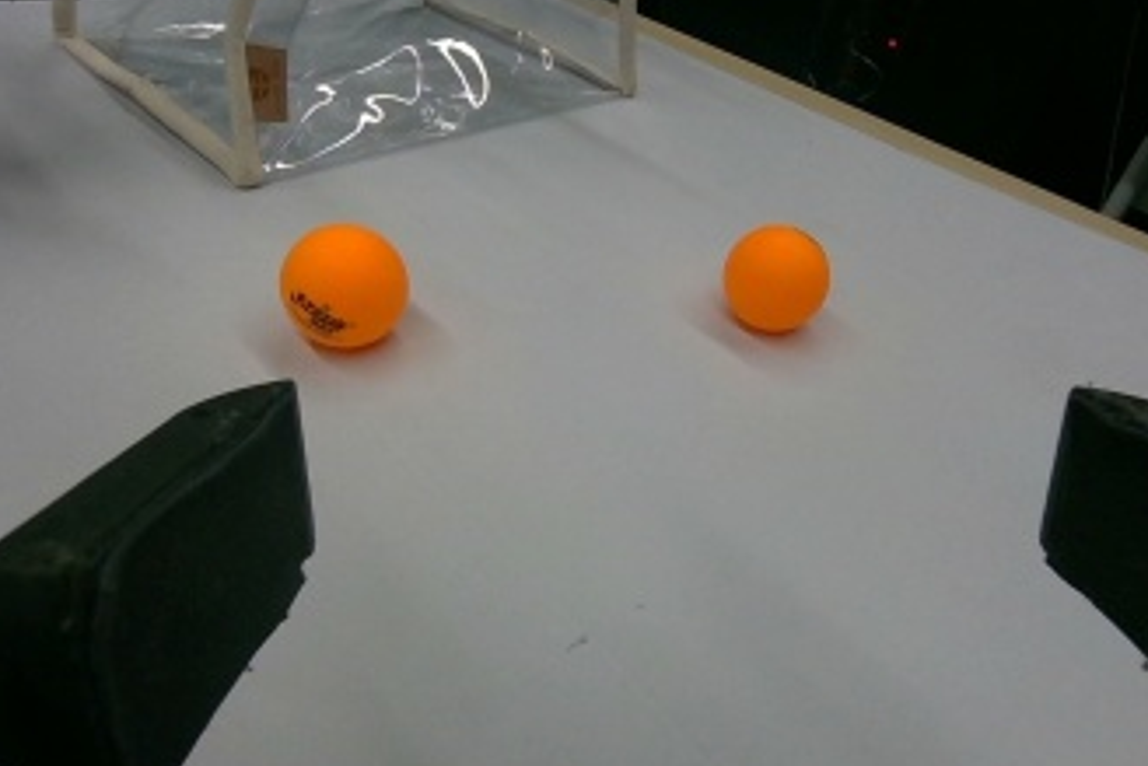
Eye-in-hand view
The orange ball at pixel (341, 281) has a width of 3.8 centimeters.
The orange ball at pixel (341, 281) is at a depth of 23.2 centimeters.
